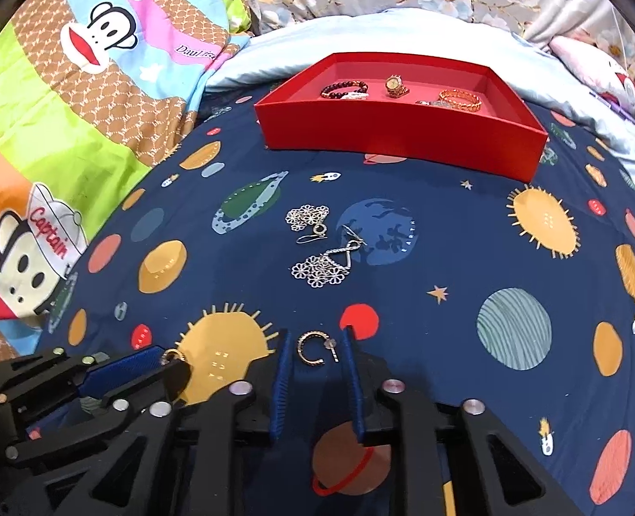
Prompt: Does the spot at x=370, y=437 fall at a range of less than 100 mm from the camera? Yes or no?
Response: yes

Prompt: Depth to the spot at x=176, y=381, please. In millimetres, please. Roughly is fine.
Response: 112

Prompt: Figure out whether the spot at x=295, y=427 or the spot at x=142, y=316 is nearer the camera.
Response: spot at x=295, y=427

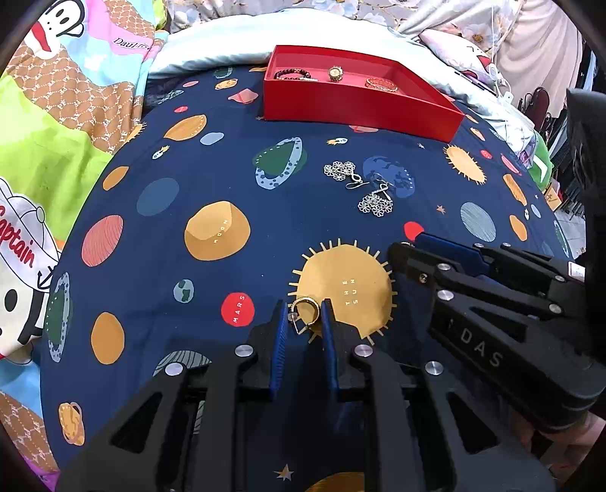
Prompt: Does the spot at x=471, y=258 fall at a range of less than 50 mm from the camera? Yes or no?
Response: no

Prompt: Depth to the spot at x=319, y=324, please. In millimetres, please. Roughly is fine.
Response: 124

Prompt: Figure out whether the spot at x=286, y=117 or the spot at x=256, y=62 is nearer the camera.
Response: spot at x=286, y=117

